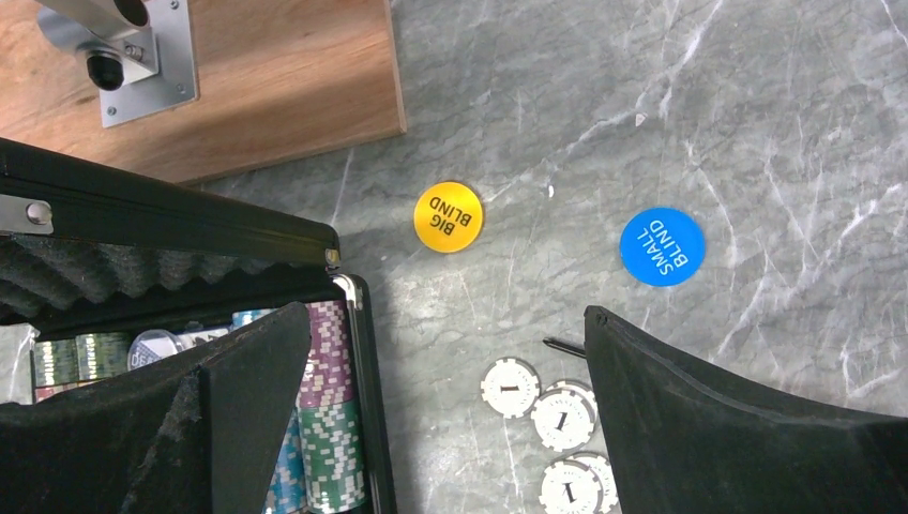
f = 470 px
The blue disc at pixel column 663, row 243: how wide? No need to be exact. approx. 5 centimetres
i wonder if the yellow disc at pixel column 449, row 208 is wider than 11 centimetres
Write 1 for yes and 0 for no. 0
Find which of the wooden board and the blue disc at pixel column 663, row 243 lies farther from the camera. the wooden board
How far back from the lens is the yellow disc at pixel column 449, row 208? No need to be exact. approx. 33 centimetres
